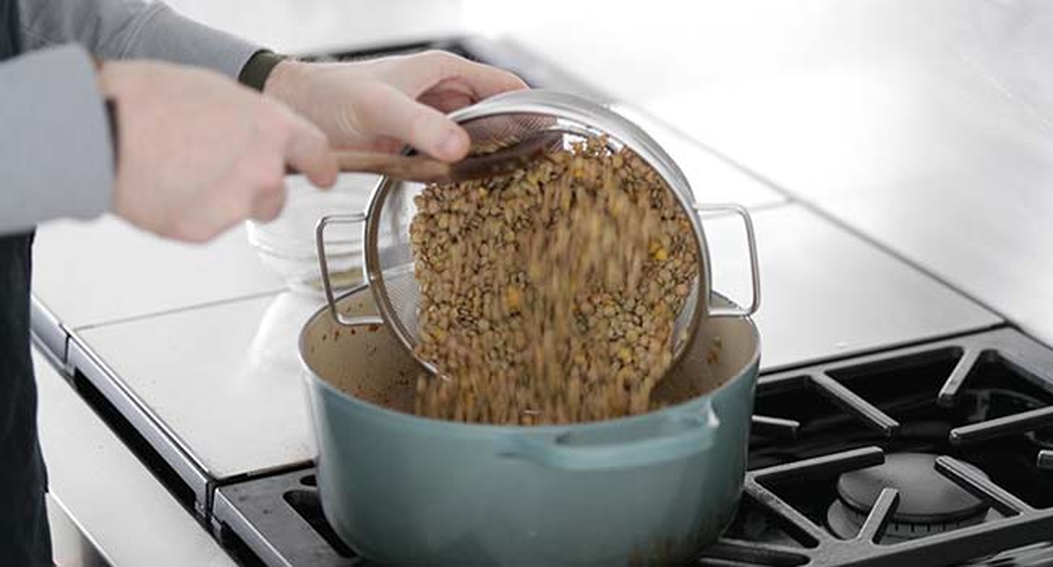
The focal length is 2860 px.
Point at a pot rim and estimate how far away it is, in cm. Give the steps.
Pixel: (507, 426)
Opposite edges: (306, 378), (754, 375)
Span in pixels = √((754 − 306)² + (378 − 375)²) = 448 px
Actual span ≈ 23.5 cm
Depth = focal length × actual span ÷ span in pixels = 2860 × 23.5 ÷ 448 = 150.0 cm
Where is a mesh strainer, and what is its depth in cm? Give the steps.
Pixel: (507, 132)
Opposite edges: (316, 232), (744, 209)
Span in pixels = √((744 − 316)² + (232 − 209)²) = 429 px
Actual span ≈ 25.0 cm
Depth = focal length × actual span ÷ span in pixels = 2860 × 25.0 ÷ 429 = 166.7 cm
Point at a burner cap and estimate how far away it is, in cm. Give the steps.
Pixel: (911, 488)
Opposite edges: (839, 478), (985, 504)
Span in pixels = √((985 − 839)² + (504 − 478)²) = 148 px
Actual span ≈ 8.8 cm
Depth = focal length × actual span ÷ span in pixels = 2860 × 8.8 ÷ 148 = 170.1 cm
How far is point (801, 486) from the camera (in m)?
1.726
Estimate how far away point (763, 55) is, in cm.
211.8
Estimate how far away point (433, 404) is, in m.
1.664
